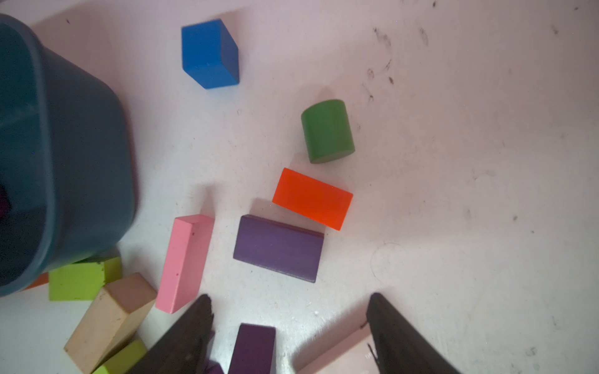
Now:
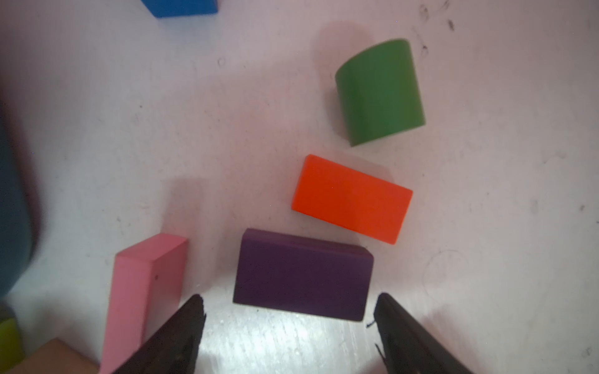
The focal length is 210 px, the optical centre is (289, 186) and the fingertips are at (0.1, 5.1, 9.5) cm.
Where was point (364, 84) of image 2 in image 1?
[312, 125]
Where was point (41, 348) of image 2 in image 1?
[130, 275]
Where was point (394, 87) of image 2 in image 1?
[330, 127]
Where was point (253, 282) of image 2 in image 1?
[245, 247]
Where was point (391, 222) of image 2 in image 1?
[337, 216]
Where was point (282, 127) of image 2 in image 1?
[273, 151]
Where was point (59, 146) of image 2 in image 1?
[152, 160]
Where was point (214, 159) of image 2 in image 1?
[231, 170]
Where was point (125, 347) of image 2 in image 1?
[173, 278]
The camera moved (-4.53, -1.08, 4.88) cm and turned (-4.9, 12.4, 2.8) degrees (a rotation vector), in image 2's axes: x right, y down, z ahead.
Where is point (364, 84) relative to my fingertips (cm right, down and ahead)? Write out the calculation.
Match in image 1: (312, 125)
Lens distortion: small
With the camera's turn undone = (312, 125) rotated by (4.9, -12.4, -2.8) degrees = (263, 105)
Disparity in x = 263 − 364 = -101 px
Pixels from centre = 263 − 289 = -26 px
Depth = (focal length × move right − pixels from centre × move ahead) ÷ disparity = (210 × (-4.53) − (-26) × 4.88) ÷ (-101) = (-951.3 − (-126.88)) ÷ (-101) = -824.42 ÷ (-101) = 8.2 cm
Right of the camera ≈ 2.9 cm
Down from the camera ≈ -3.7 cm
From the fingertips = (right, down, depth) − fingertips = (2.9, -3.7, 8.2) − (0.1, 5.1, 9.5) = (2.8, -8.8, -1.3) cm
If I closed now, would that point be between the fingertips? no
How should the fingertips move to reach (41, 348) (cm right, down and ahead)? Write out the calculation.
Match in image 1: (130, 275)
Lens distortion: small
With the camera's turn undone = (130, 275) rotated by (4.9, -12.4, -2.8) degrees = (57, 281)
Disparity in y = 281 − 348 = -67 px
Pixels from centre = 281 − 186 = 95 px
Depth = (focal length × move down − pixels from centre × move ahead) ÷ disparity = (210 × (-1.08) − 95 × 4.88) ÷ (-67) = (-226.8 − 463.6) ÷ (-67) = -690.4 ÷ (-67) = 10.3 cm
Right of the camera ≈ -12.2 cm
Down from the camera ≈ 7.4 cm
From the fingertips = (right, down, depth) − fingertips = (-12.2, 7.4, 10.3) − (0.1, 5.1, 9.5) = (-12.3, 2.3, 0.8) cm
If I closed now, would that point be between the fingertips? no
